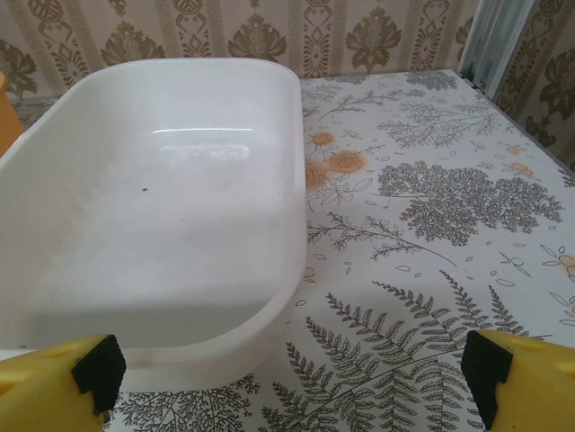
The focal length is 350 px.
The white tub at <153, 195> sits 10 in from the camera.
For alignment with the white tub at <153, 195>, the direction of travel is left.
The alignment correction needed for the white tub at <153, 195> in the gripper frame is 4 in to the left and 1 in down.
